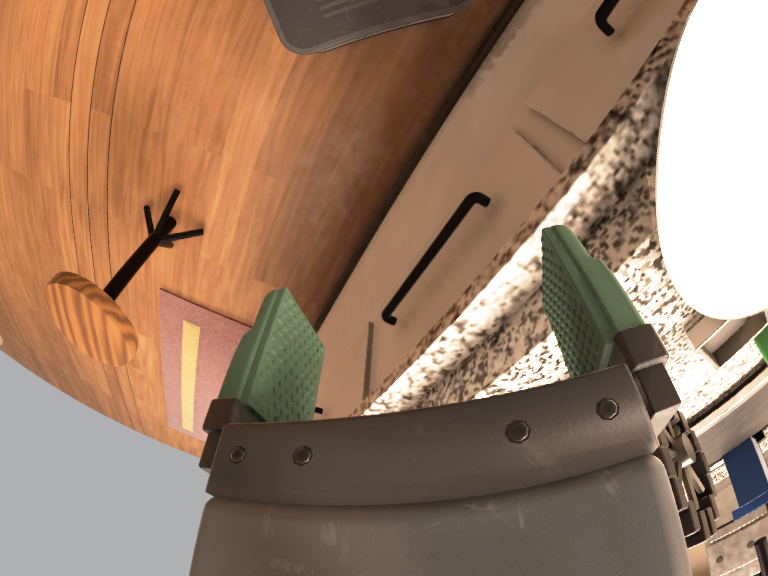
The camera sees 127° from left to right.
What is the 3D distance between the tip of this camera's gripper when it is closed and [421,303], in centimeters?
43.0

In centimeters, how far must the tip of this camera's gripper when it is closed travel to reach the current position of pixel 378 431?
7.2

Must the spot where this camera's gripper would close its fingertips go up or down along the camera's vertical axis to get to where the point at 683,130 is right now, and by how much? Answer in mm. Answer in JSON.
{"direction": "up", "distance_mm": 82}

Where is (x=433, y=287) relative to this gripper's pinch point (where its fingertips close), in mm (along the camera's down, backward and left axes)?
(-4, -408, -64)

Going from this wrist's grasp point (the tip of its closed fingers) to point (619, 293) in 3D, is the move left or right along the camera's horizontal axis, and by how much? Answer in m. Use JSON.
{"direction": "right", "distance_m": 0.048}

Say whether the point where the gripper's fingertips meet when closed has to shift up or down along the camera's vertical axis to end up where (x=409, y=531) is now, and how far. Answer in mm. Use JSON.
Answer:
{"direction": "down", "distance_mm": 37}

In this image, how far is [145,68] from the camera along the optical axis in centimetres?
81.1

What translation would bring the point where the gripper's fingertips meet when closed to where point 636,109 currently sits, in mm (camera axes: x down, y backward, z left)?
(-117, -28, -147)

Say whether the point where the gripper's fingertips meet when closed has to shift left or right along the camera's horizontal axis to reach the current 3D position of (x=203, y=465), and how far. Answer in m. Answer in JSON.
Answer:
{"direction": "left", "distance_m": 0.063}

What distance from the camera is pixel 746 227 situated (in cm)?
14.1

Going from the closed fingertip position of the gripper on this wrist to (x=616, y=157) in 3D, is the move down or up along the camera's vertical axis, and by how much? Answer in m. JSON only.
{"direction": "up", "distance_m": 0.090}

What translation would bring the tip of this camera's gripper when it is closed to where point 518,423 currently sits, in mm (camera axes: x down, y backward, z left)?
(22, 74, -11)

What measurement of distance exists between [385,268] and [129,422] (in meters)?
3.53

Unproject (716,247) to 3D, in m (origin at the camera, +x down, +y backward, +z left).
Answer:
(-0.026, -0.150, -0.217)

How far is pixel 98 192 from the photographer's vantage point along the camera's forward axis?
111.1 centimetres

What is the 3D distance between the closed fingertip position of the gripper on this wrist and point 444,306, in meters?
0.36

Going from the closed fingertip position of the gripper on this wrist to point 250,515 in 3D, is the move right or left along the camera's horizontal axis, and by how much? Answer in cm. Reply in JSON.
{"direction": "left", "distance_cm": 4.1}

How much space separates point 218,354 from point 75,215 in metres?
1.08

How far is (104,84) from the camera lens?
81.8 centimetres

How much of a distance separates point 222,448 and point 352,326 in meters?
0.91
